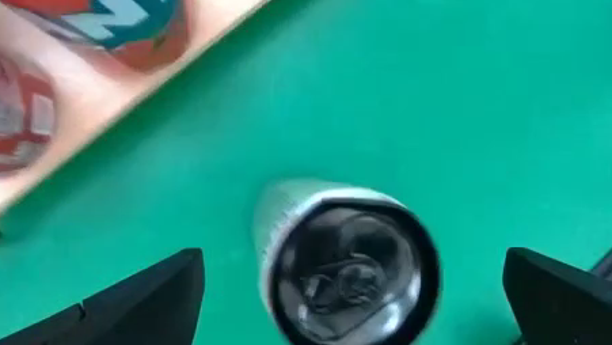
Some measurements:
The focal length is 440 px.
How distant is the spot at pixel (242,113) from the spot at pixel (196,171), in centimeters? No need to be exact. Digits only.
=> 5
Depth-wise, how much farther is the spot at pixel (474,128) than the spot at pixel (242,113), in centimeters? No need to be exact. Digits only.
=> 4
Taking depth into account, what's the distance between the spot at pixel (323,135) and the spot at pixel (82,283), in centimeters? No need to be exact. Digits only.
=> 17
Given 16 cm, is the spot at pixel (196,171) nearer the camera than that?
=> no
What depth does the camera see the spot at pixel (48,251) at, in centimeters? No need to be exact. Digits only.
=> 26
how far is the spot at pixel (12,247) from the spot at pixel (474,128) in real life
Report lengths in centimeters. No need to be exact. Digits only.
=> 31
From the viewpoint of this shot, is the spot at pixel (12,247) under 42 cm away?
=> yes
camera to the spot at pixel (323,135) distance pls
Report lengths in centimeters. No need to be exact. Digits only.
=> 29
